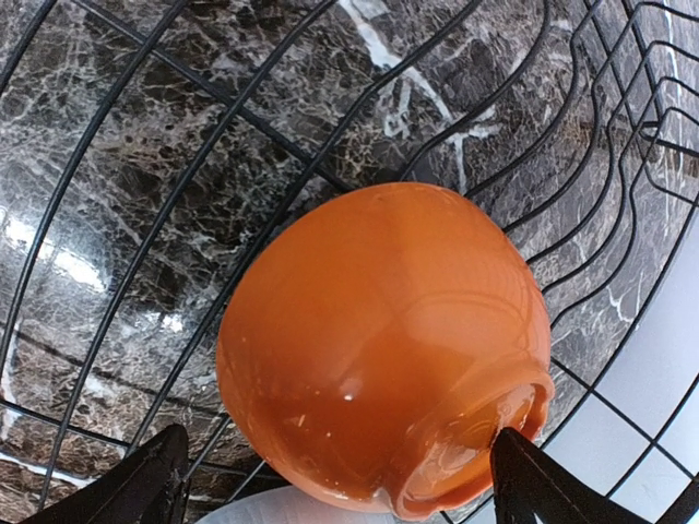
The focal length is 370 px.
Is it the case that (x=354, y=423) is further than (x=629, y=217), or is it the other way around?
(x=629, y=217)

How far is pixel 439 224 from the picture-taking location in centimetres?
9.5

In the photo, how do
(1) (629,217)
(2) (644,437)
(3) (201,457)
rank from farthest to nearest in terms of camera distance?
(2) (644,437) > (1) (629,217) > (3) (201,457)

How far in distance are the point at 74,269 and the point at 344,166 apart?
9.6cm

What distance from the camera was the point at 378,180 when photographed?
0.13 meters

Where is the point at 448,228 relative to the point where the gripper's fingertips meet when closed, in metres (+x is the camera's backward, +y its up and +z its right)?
(-0.002, 0.061, 0.028)

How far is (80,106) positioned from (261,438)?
10.6 cm

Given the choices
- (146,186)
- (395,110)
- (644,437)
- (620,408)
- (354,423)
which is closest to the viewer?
(354,423)

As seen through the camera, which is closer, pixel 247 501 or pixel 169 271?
pixel 169 271

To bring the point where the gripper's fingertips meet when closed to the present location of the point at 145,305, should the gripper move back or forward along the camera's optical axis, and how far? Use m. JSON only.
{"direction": "forward", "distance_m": 0.021}

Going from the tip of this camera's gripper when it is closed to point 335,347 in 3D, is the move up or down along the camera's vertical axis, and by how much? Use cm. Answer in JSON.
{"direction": "up", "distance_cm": 3.3}

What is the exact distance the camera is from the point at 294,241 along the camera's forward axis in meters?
0.10

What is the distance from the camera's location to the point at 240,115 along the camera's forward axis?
0.10m

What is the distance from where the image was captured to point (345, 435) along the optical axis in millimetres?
79

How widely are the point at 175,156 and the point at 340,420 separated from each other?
85 millimetres

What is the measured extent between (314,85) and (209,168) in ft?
0.14

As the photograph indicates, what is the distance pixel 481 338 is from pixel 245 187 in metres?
0.08

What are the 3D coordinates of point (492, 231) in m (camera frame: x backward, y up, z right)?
(-0.104, 0.009, 0.045)

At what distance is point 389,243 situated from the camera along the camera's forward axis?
8.9cm

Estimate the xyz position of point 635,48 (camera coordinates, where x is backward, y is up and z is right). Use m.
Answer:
(-0.162, 0.139, 0.192)

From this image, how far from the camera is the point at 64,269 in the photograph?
98mm

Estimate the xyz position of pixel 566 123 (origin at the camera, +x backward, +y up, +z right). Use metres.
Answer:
(-0.160, 0.072, 0.117)

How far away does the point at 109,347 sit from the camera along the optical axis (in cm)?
11.5

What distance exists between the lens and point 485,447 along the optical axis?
0.09m

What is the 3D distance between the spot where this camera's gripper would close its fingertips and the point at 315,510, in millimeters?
72

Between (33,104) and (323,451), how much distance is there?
123 millimetres
